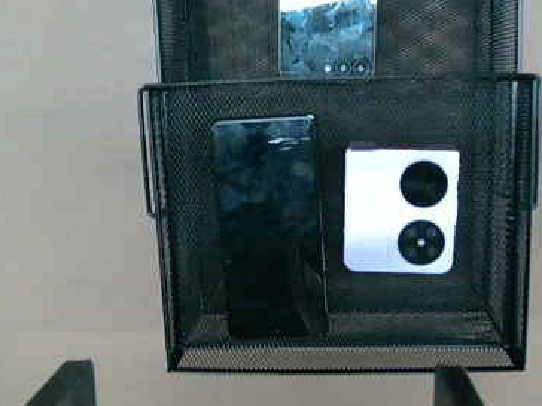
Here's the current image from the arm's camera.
- the small phone at (265,156) L/R: Left.
